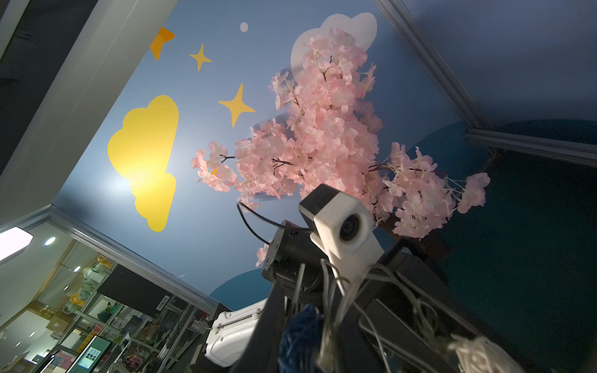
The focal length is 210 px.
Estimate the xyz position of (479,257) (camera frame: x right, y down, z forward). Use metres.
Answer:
(0.454, 0.191, 0.524)

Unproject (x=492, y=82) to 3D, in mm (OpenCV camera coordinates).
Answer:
(465, -209, 500)

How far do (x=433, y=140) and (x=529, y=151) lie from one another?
0.674 ft

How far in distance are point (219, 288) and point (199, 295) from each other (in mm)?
64

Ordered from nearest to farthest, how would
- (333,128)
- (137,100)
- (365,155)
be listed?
1. (333,128)
2. (365,155)
3. (137,100)

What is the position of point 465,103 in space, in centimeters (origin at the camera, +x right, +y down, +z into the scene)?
(47.6, -19.2, 59.6)

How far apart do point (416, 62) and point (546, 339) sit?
60.6 centimetres

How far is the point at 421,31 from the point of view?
524mm

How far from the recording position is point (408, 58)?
56.4 cm

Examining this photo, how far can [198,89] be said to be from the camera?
0.535m

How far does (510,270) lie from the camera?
0.464 m

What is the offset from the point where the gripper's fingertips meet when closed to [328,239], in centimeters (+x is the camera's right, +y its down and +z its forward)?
(2.1, -0.8, 5.5)

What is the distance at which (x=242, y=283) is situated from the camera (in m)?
0.719

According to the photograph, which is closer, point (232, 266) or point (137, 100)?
point (137, 100)

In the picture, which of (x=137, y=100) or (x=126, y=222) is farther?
(x=126, y=222)

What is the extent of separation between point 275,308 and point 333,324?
2.2 centimetres

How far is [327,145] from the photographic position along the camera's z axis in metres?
0.354

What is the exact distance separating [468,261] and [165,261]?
86.8cm

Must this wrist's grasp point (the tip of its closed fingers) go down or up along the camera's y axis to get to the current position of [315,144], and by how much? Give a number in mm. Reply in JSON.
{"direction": "up", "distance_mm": 106}

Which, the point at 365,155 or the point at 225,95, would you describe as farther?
the point at 225,95

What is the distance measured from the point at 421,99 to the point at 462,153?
22.3 cm

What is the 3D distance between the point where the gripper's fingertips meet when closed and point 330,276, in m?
0.147

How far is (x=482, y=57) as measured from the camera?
0.468 m

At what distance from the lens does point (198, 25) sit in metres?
0.496

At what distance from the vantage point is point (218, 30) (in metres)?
0.504

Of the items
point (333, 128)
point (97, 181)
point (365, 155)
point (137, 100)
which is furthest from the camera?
point (97, 181)

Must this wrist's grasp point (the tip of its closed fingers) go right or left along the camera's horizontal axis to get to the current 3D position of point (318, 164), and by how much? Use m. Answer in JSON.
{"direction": "right", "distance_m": 0.035}
